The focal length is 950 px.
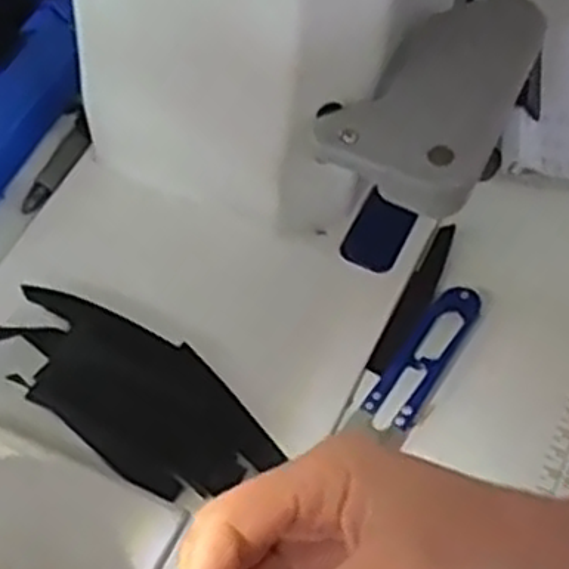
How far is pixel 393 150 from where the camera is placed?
389 millimetres

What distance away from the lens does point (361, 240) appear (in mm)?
466

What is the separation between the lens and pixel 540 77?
19.17 inches

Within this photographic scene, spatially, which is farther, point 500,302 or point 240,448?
point 500,302

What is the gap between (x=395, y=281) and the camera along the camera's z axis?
0.46 metres

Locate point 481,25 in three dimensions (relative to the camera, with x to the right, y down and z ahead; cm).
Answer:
(8.7, -11.4, 42.3)

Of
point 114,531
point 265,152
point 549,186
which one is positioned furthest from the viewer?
point 549,186

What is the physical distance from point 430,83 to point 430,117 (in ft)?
0.07

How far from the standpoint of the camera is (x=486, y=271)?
1.517 feet

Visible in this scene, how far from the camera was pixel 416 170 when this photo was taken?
1.264ft

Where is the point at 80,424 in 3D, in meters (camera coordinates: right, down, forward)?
(-0.088, 0.061, 0.411)

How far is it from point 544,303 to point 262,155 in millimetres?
151

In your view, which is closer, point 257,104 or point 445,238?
point 257,104

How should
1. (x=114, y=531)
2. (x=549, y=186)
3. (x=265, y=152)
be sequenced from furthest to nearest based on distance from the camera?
(x=549, y=186) → (x=265, y=152) → (x=114, y=531)

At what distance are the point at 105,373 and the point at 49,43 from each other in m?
0.18

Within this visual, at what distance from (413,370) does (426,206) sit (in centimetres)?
8.5

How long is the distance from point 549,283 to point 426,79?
0.12m

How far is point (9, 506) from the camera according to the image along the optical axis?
0.39 m

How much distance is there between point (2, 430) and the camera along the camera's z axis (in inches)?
16.09

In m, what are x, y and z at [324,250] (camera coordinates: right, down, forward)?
(0.020, -0.017, 0.474)

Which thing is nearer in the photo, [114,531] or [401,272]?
[114,531]

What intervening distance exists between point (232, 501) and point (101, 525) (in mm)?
155

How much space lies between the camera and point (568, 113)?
49.0 centimetres
